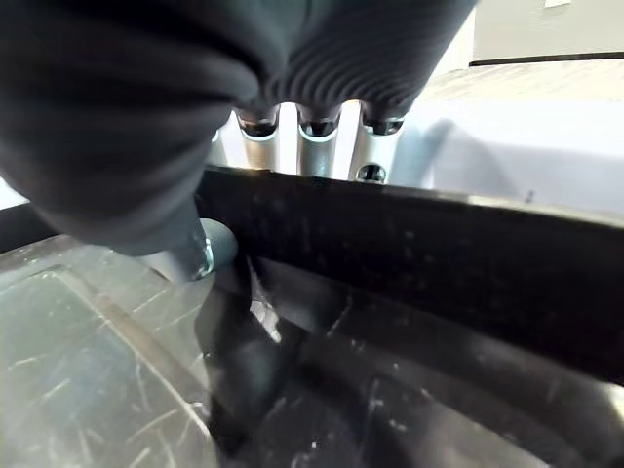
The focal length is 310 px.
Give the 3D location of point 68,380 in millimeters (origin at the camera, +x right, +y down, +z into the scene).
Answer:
(-87, 50, 117)

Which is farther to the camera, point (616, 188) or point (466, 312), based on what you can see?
point (616, 188)

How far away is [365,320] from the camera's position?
111 mm

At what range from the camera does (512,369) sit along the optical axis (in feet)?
0.298

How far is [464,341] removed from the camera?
99mm

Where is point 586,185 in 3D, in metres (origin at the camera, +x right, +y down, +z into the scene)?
(0.138, -0.030, 0.146)

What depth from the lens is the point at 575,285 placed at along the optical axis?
78 millimetres

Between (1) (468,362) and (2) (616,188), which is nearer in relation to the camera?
(1) (468,362)

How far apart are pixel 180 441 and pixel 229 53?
0.103 metres

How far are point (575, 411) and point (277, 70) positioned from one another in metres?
0.112

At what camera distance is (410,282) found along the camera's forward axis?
106mm

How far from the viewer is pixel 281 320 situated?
4.62 inches

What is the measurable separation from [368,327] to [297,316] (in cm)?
2.6

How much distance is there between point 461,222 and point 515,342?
4.3cm

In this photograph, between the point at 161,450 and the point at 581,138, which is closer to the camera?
the point at 161,450

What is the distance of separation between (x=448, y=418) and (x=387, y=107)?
0.092m

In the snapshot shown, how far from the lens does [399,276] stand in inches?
4.25

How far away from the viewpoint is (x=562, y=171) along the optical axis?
152 mm

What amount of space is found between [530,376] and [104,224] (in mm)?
120

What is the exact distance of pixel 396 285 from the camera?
0.110 meters

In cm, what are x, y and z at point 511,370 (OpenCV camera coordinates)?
(6.3, 3.6, 9.0)
